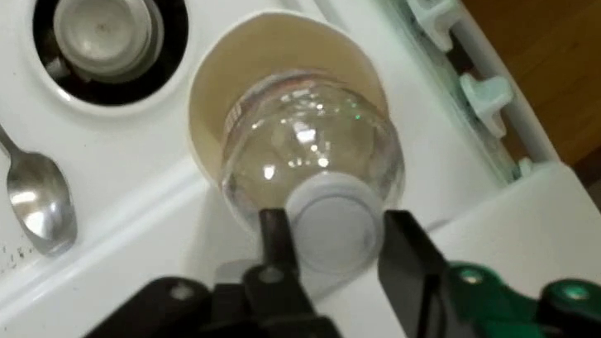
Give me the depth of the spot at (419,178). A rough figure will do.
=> The z-distance from the camera to the spot at (419,178) is 377 mm.
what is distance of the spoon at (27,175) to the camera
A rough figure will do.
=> The range from the camera to the spoon at (27,175) is 369 mm.
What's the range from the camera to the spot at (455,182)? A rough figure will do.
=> By my estimate, the spot at (455,182) is 378 mm from the camera.
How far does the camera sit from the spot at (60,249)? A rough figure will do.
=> Seen from the camera, the spot at (60,249) lies at a depth of 377 mm.
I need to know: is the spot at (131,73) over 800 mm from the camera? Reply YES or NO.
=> NO
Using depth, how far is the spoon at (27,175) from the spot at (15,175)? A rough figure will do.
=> The spot at (15,175) lies at a distance from the spoon at (27,175) of about 9 mm.
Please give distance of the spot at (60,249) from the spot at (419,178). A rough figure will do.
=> Straight-line distance, the spot at (60,249) to the spot at (419,178): 230 mm.
